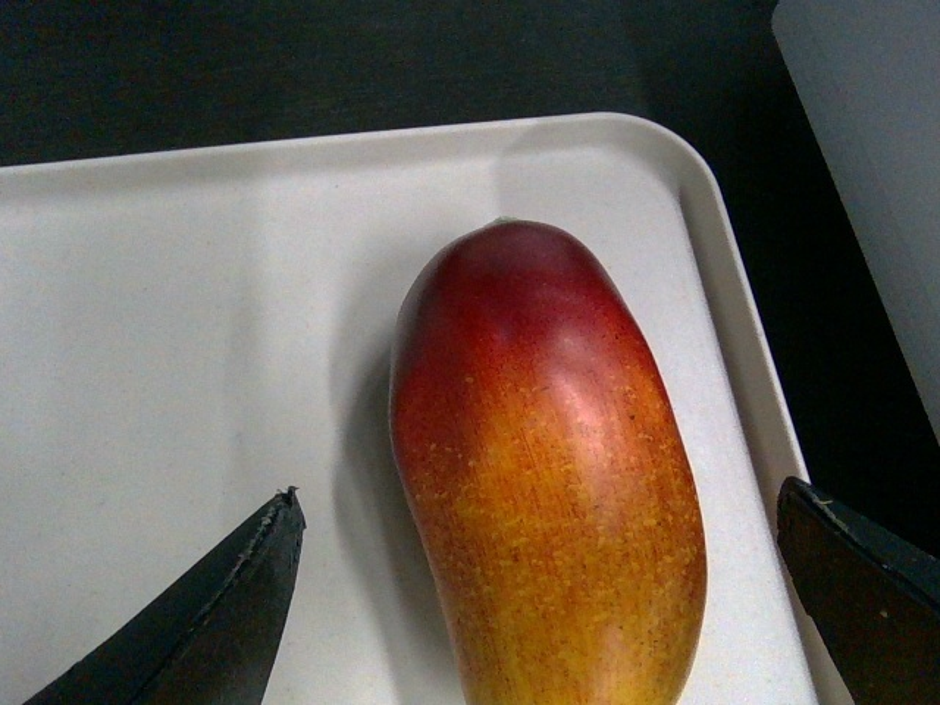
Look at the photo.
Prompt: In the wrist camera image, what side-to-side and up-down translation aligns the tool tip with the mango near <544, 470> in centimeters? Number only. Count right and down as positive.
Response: 0.2, 0.0

